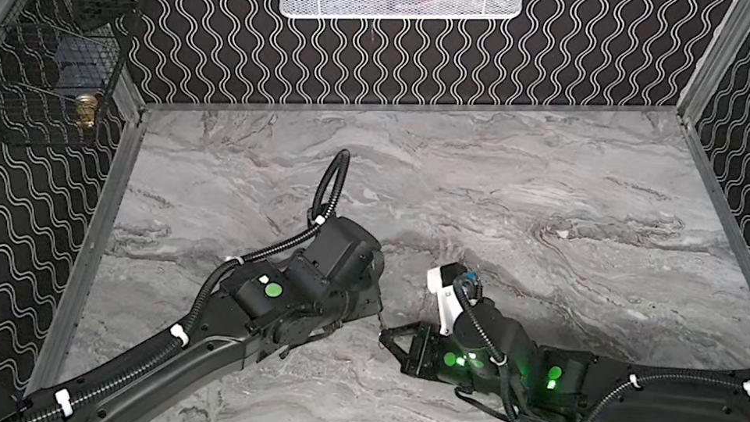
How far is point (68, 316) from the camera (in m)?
0.99
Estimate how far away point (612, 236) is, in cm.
103.0
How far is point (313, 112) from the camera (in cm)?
121.8
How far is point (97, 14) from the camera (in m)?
0.93
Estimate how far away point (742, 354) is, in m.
0.90
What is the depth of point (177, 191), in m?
1.09
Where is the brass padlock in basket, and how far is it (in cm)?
(85, 104), 82.1 cm
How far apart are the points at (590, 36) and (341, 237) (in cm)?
77.9
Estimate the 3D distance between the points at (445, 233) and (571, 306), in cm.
24.1
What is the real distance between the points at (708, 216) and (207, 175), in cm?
93.3
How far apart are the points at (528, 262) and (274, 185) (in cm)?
48.3
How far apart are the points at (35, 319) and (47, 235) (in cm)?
13.3
